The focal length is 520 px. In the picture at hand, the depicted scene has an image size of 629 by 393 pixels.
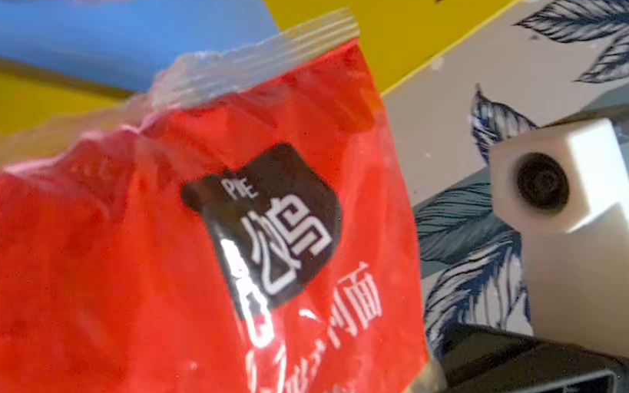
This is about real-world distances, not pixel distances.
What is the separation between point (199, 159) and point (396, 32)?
435mm

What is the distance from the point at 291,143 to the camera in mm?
127

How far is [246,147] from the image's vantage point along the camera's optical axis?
11.7cm

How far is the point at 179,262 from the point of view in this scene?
3.25 inches

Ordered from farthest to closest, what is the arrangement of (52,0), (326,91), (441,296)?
(441,296) → (52,0) → (326,91)

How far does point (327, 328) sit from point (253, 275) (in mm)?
26

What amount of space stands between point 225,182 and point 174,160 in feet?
0.04

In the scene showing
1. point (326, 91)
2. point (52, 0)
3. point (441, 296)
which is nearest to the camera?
point (326, 91)

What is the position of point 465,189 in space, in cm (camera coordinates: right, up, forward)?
(17.3, 0.3, 70.4)

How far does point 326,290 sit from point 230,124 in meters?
0.04

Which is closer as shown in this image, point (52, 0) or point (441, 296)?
point (52, 0)

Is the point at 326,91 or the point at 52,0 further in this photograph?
the point at 52,0

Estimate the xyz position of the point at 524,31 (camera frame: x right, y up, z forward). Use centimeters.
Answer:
(22.0, 16.8, 68.0)

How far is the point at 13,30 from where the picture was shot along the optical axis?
183 millimetres

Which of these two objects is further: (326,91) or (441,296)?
(441,296)

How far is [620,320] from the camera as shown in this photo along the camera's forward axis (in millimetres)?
207

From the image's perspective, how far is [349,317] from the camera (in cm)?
12.3

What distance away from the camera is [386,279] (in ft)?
0.46

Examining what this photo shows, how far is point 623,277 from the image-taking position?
203mm

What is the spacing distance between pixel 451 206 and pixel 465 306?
0.12 meters

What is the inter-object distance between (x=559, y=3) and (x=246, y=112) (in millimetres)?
627

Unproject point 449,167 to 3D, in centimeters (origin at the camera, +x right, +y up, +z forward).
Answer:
(15.5, 2.9, 71.0)

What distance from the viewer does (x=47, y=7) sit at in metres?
0.21
